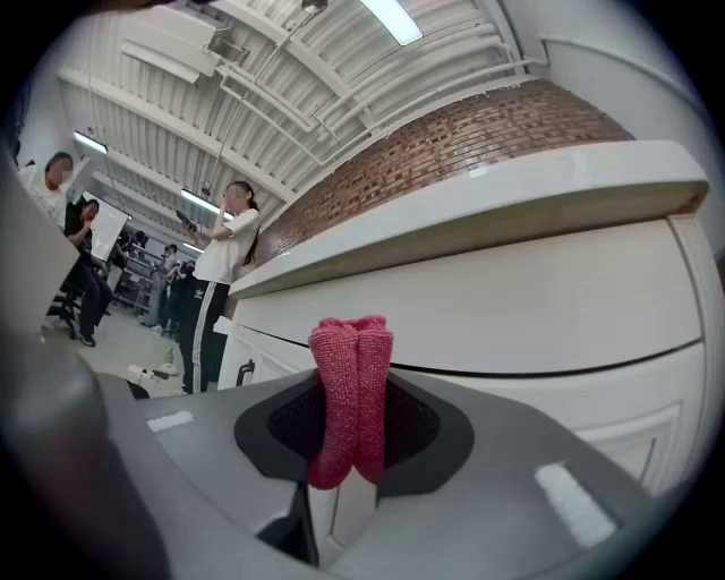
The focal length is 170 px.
### Need depth of the folded pink cloth at (352, 400) from the camera. I need it in centimeters.
8.0 centimetres

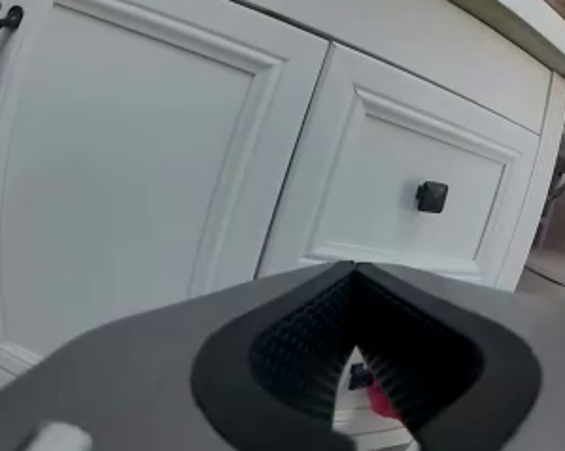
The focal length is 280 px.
### Need depth of point (150, 276) from the camera. I need it in centimeters.
26.5 centimetres

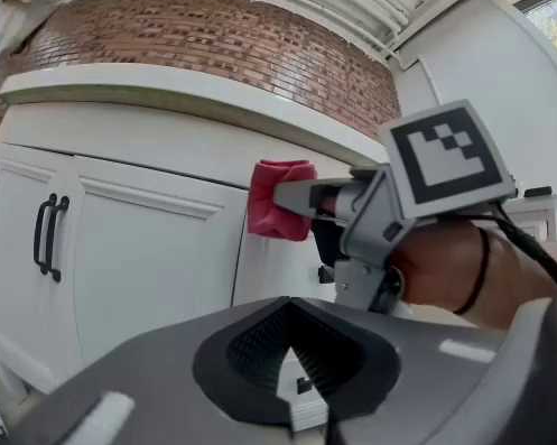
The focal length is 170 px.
### Need depth of point (280, 57) from the camera. I need it in centimeters.
76.2 centimetres

